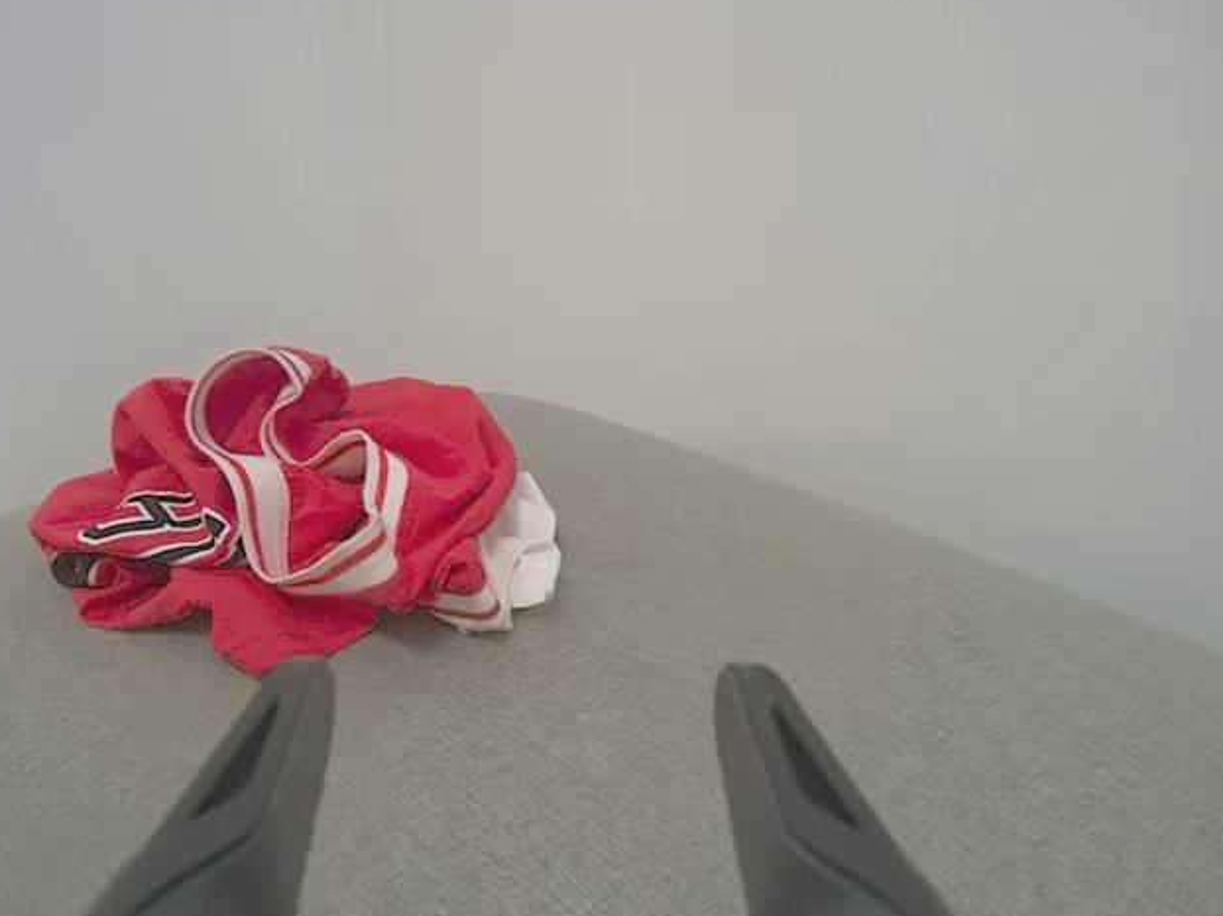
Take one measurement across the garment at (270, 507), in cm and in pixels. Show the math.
True span ≈ 19.7 cm
Edge pixels: (43, 547), (516, 464)
Apparent span = √((516 − 43)² + (547 − 464)²) = 480 px
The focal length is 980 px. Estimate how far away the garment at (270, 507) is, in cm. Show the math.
Distance from the camera = focal length × true span / apparent span = 980 × 19.7 / 480 = 40.2 cm
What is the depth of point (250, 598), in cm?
35.7
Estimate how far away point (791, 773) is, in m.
0.09
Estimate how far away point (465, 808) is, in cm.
28.1
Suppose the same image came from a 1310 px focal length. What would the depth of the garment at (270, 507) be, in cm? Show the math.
Distance from the camera = focal length × true span / apparent span = 1310 × 19.7 / 480 = 53.8 cm
